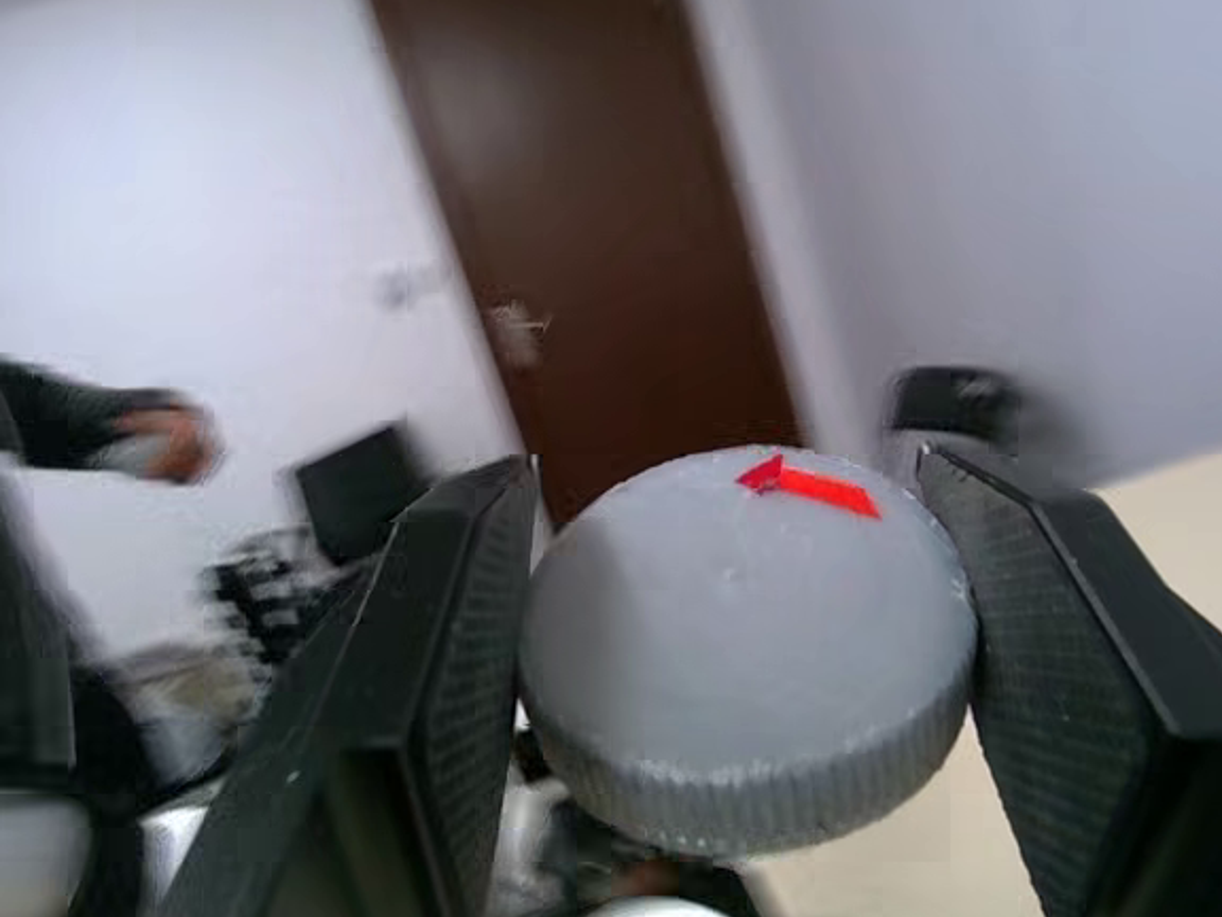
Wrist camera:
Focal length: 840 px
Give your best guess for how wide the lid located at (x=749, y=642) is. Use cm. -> 4.5
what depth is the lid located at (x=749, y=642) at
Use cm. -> 8.1
